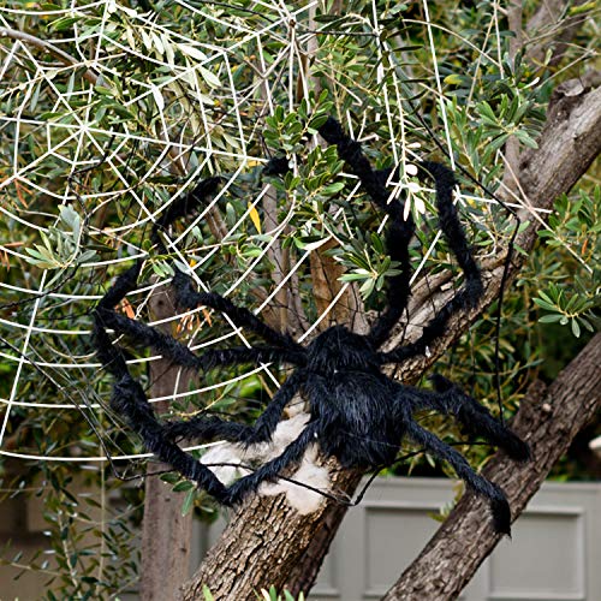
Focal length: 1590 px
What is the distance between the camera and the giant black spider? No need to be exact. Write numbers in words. Ten feet.
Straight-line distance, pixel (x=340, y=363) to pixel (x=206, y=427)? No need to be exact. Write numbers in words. One foot.
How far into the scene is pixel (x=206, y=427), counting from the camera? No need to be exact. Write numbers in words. Ten feet.
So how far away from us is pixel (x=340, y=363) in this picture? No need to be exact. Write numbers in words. Ten feet.
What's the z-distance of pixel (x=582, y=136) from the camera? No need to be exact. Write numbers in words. Thirteen feet.
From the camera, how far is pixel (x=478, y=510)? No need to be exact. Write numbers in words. Fifteen feet.
